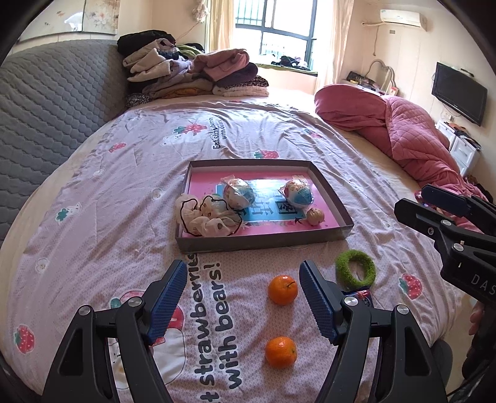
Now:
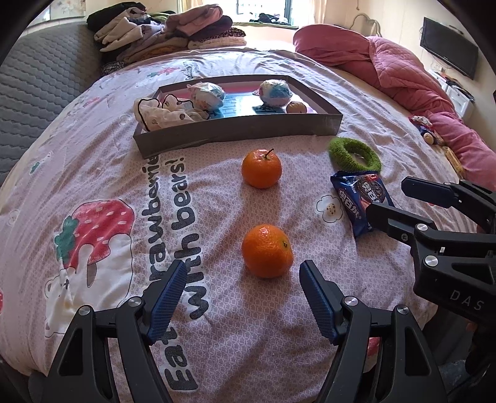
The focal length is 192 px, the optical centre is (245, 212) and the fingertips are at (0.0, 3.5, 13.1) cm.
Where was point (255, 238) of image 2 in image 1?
[276, 348]
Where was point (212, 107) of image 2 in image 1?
[243, 207]
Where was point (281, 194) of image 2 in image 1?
[294, 308]
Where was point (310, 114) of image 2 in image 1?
[326, 228]
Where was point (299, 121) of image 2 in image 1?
[316, 234]
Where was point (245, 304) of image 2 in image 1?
[264, 381]
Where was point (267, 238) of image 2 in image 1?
[283, 349]
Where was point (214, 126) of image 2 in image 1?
[246, 239]
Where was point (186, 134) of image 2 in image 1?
[222, 243]
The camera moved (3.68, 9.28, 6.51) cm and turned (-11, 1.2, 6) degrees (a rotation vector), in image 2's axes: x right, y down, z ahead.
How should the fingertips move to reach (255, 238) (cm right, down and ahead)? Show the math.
Same point in image 1: (276, 348)
Lens distortion: too large to triangulate
Depth by eye ≈ 13.1 cm
Right of the camera = (x − centre x) × depth ÷ focal length = (255 − 245) × 13.1 ÷ 192 = 0.7 cm
Down from the camera = (y − centre y) × depth ÷ focal length = (238 − 212) × 13.1 ÷ 192 = 1.8 cm
From the fingertips = (right, down, depth) − fingertips = (0.7, 1.8, 13.1) − (0.0, 3.5, 13.1) = (0.7, -1.7, 0.0) cm
Between the fingers? maybe
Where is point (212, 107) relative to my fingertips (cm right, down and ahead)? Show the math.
Same point in image 1: (243, 207)
Lens distortion: too large to triangulate
Depth by eye ≈ 26.1 cm
Right of the camera ≈ -5.0 cm
Down from the camera ≈ -16.3 cm
From the fingertips = (right, down, depth) − fingertips = (-5.0, -16.3, 26.1) − (0.0, 3.5, 13.1) = (-5.0, -19.8, 13.0) cm
Between the fingers? no
